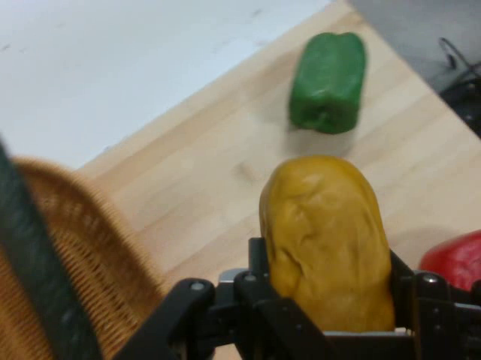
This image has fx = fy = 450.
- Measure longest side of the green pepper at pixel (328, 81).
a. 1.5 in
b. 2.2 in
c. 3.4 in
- c.
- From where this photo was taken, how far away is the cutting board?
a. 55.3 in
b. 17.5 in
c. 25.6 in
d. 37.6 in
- b.
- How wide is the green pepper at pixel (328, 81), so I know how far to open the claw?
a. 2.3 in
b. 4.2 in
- a.
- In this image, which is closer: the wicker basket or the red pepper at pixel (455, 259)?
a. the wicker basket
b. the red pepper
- b.
